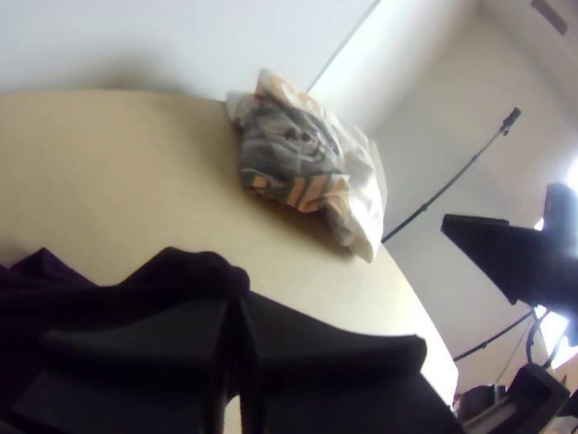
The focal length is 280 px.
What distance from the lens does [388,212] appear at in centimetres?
165.3

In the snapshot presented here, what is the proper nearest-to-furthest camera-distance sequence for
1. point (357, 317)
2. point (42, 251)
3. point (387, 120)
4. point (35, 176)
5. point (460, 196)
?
point (42, 251)
point (35, 176)
point (357, 317)
point (460, 196)
point (387, 120)

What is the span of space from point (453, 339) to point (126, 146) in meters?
1.916

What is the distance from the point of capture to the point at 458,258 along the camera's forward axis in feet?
4.577

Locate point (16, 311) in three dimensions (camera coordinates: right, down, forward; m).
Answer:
(-0.173, 0.063, 0.105)

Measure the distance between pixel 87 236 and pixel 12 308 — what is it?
3.71 inches

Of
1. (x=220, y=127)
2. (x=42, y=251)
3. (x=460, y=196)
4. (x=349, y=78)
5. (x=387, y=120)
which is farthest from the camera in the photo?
(x=387, y=120)

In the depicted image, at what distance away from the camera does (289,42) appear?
2.126 ft

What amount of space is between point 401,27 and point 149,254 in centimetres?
119.3

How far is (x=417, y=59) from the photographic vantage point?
118.0 centimetres

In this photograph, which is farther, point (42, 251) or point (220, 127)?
point (220, 127)

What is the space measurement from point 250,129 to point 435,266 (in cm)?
149.2

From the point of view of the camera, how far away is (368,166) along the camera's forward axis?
0.424 meters

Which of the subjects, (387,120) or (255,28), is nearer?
(255,28)

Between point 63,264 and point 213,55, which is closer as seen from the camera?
point 63,264

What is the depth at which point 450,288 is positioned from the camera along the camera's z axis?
4.690 ft

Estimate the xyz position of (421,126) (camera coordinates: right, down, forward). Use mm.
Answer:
(823, -531, 1476)

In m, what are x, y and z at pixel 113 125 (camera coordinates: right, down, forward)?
(-0.214, -0.118, 0.283)

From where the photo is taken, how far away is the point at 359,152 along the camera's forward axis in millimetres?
434

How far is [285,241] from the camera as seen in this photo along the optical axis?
0.352 meters

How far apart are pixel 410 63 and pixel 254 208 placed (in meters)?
1.326

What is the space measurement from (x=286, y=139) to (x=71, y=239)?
29.4 cm

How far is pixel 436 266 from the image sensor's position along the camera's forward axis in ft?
4.856
